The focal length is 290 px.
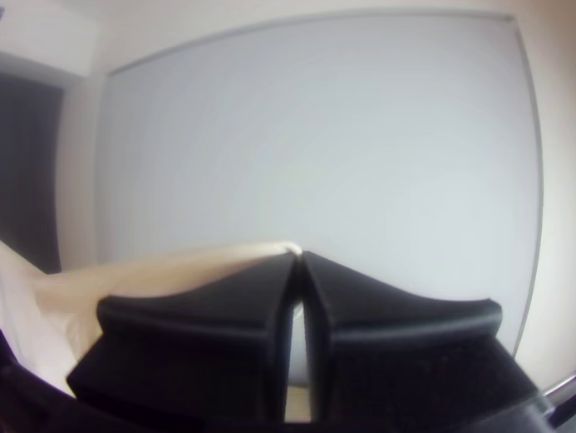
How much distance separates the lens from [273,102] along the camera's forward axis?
0.84m

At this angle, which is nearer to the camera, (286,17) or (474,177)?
(474,177)

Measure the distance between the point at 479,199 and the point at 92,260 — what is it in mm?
1715

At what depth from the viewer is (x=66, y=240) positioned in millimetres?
1356

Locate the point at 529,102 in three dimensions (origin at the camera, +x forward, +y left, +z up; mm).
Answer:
(579, -734, 323)

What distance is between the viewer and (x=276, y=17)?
0.81 metres

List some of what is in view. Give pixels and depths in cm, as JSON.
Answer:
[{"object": "framed white board", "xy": [317, 143], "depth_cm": 81.4}]

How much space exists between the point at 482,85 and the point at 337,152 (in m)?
0.50

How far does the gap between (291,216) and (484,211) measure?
0.58 m

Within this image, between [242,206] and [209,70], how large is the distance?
0.51 metres

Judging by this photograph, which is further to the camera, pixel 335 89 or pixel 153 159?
pixel 153 159

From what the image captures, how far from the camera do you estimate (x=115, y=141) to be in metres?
1.10

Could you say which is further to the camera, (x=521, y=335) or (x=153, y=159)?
(x=153, y=159)

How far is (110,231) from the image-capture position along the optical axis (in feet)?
3.84

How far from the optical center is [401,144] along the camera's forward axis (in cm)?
73.9

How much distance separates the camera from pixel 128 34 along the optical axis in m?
1.04

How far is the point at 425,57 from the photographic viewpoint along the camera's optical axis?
26.66 inches

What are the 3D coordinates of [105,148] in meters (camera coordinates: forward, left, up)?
(1.135, 0.880, 0.296)
